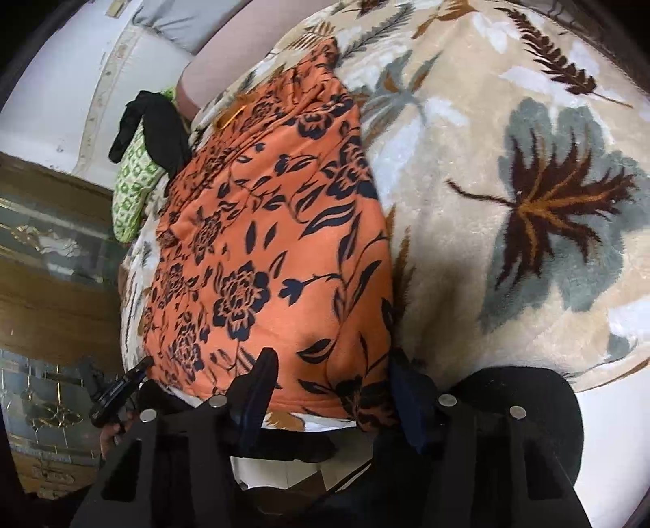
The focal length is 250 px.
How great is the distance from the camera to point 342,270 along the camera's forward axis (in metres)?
0.157

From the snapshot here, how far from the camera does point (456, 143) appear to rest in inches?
4.80

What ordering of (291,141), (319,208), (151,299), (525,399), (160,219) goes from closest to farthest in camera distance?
(525,399), (319,208), (291,141), (151,299), (160,219)

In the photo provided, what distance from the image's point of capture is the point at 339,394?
146mm

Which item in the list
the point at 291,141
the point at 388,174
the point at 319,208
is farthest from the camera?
the point at 291,141

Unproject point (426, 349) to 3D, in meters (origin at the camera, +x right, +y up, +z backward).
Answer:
(0.051, -0.033, -0.122)

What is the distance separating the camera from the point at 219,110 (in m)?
0.482

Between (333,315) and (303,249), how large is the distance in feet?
0.176

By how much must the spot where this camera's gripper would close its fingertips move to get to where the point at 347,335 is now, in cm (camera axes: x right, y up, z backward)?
(1.0, 0.8, -1.5)

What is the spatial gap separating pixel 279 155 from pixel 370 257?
0.167 metres

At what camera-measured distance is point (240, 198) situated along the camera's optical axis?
0.271 meters

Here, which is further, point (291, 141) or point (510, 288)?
point (291, 141)

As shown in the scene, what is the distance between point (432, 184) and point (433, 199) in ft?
0.035

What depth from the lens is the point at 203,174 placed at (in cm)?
37.1

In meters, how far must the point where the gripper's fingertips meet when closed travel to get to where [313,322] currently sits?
0.039

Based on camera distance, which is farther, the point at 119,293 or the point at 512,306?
the point at 119,293

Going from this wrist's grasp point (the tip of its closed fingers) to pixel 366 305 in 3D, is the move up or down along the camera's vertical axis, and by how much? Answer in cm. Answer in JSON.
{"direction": "up", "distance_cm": 2.5}

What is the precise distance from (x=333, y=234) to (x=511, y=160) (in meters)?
0.125

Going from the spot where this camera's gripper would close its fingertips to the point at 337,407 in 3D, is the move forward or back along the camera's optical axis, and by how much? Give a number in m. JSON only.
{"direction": "forward", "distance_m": 0.022}

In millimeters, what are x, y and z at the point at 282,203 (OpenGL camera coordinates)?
(-41, 72, -209)

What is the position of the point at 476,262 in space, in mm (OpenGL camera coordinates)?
(75, 12, -112)

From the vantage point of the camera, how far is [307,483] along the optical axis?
567 millimetres

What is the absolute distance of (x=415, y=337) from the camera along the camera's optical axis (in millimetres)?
126

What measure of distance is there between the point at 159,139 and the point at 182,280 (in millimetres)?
547

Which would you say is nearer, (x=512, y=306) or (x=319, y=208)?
(x=512, y=306)

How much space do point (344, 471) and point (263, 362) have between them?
2.214 ft

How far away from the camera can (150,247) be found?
474mm
